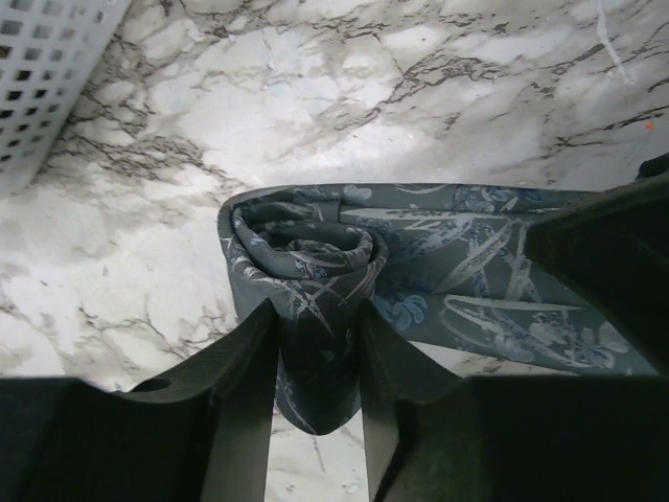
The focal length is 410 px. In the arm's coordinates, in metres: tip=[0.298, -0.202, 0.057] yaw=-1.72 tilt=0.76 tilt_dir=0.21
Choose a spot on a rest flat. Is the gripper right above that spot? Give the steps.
Rest flat: pixel (491, 283)
Going straight down, the gripper lands at: (319, 307)
Gap right in the image ≈ 0.060 m
Gap up in the image ≈ 0.006 m
Image right, in the arm's axes = (cos(yaw), sin(yaw)) = (cos(-1.72), sin(-1.72)) = (-0.149, -0.989)
Image up, in the arm's axes = (-sin(yaw), cos(yaw)) = (0.989, -0.149)
Move = gap right × image right + gap up × image up = 0.060 × (-0.149, -0.989) + 0.006 × (0.989, -0.149) = (-0.003, -0.060) m
Target = tip + move = (0.298, -0.202) + (-0.003, -0.060) = (0.295, -0.262) m
Length of the move = √((-0.003)² + (-0.060)²) = 0.060 m
Lined up (within 0.02 m)? 0.060 ≥ 0.02, so no
